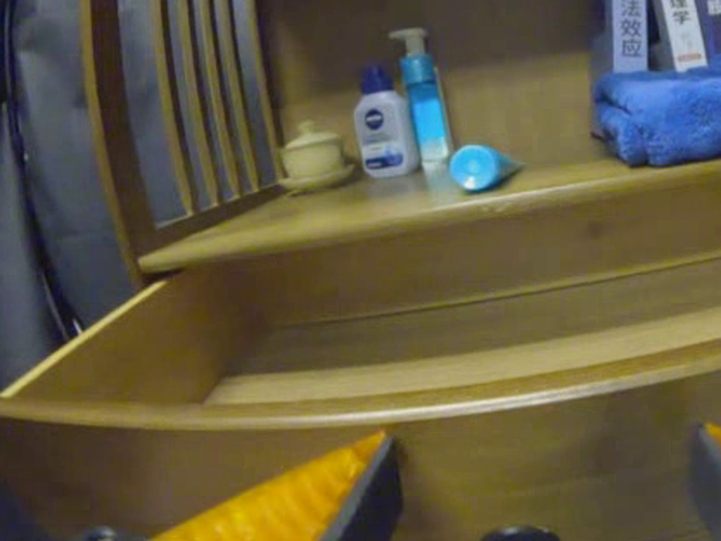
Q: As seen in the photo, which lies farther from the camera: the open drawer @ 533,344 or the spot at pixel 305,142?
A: The spot at pixel 305,142
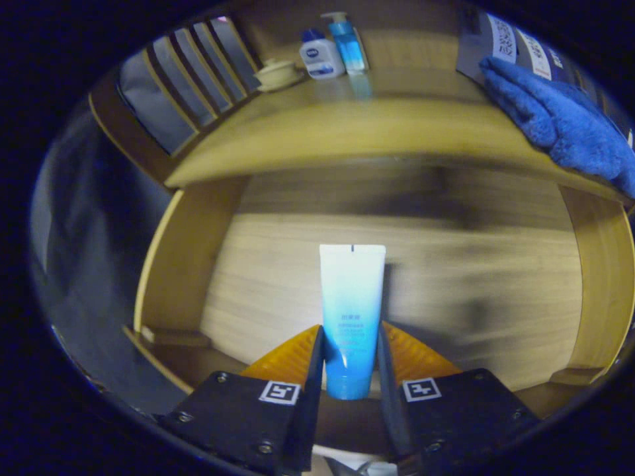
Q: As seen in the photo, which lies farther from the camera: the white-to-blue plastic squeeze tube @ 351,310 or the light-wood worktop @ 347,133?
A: The light-wood worktop
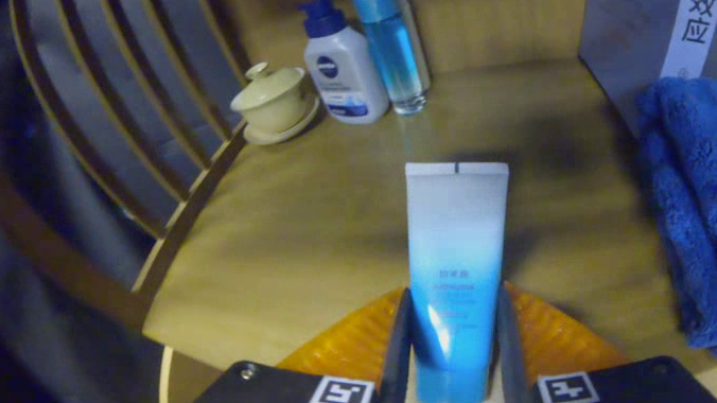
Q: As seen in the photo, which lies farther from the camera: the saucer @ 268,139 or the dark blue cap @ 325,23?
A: The saucer
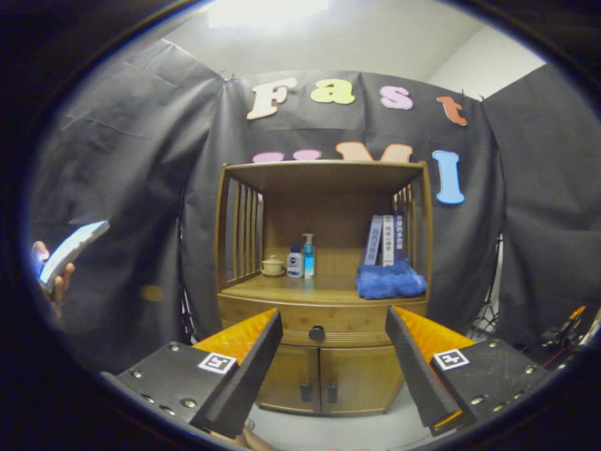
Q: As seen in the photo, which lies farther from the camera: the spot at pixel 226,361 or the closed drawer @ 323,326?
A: The closed drawer @ 323,326
